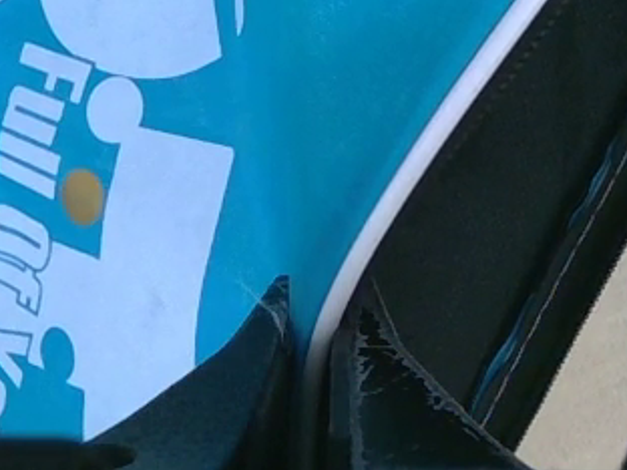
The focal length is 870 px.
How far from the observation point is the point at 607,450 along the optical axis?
0.755 ft

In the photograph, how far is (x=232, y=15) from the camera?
0.192 meters

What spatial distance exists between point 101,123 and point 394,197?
10.3 cm

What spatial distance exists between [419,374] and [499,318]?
127 mm

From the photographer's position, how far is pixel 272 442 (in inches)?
3.41

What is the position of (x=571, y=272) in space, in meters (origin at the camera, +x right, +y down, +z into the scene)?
(0.066, 0.009, 0.216)

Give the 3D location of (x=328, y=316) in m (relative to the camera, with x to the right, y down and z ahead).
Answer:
(0.002, 0.011, 0.121)

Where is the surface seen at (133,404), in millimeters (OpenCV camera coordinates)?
(-44, 41, 223)

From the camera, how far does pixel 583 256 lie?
0.214 m

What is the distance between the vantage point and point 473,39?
5.50 inches

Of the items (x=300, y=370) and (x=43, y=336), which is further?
(x=43, y=336)

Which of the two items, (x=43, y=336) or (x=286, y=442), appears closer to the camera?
(x=286, y=442)

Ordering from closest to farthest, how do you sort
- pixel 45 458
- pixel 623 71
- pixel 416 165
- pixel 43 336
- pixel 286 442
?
pixel 45 458, pixel 286 442, pixel 416 165, pixel 623 71, pixel 43 336

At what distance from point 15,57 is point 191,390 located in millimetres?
136

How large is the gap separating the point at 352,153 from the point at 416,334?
0.094 metres

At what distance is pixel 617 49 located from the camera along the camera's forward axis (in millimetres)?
200

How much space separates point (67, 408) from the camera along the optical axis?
0.226 meters

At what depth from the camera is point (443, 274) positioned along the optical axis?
0.719 ft

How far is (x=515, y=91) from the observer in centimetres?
20.5

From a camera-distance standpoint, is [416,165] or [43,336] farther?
[43,336]

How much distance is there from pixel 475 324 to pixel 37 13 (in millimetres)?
131

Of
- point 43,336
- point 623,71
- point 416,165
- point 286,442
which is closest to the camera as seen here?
point 286,442
